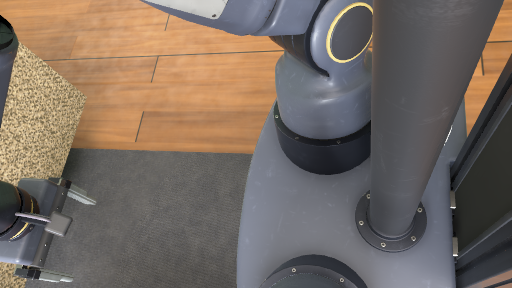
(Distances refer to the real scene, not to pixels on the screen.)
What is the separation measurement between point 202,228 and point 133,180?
1.083 ft

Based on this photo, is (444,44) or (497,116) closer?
(444,44)

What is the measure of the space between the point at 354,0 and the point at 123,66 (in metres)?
1.446

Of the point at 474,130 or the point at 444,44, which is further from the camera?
the point at 474,130

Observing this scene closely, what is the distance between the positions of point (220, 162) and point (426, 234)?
935 mm

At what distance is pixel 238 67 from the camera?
5.092 ft

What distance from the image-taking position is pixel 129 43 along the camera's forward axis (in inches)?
68.81

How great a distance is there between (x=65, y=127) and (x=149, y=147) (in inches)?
11.47

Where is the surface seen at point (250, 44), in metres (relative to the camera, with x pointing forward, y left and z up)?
(1.583, 0.022, 0.390)

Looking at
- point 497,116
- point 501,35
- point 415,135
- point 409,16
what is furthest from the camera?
point 501,35

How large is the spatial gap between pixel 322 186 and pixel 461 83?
0.388 m

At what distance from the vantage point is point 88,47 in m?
1.801

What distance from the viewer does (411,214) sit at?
433 mm

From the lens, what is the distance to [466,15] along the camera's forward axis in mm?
149

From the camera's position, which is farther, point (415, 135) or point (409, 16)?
point (415, 135)

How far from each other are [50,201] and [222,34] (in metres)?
1.215

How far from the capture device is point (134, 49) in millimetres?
1726

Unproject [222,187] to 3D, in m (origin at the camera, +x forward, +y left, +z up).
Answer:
(1.346, 0.112, -0.145)

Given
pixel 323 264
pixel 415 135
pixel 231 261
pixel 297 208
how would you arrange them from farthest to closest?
pixel 231 261
pixel 297 208
pixel 323 264
pixel 415 135

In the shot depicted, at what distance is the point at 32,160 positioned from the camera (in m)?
1.245

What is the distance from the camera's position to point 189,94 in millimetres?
1558

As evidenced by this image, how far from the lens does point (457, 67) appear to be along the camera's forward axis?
0.181 m

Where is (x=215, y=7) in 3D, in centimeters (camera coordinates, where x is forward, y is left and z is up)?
(36.7, 3.7, 12.4)
